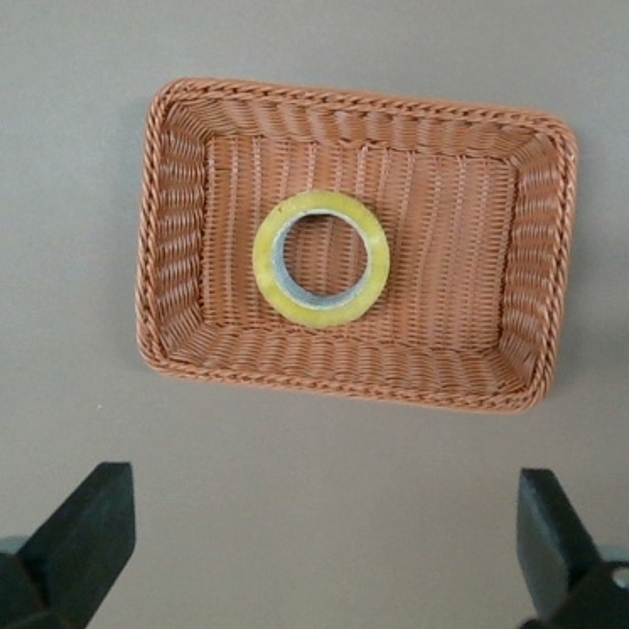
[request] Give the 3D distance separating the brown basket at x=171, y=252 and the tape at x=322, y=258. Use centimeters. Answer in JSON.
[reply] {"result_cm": 13.1}
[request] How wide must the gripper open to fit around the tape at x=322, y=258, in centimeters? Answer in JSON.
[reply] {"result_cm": 11.1}
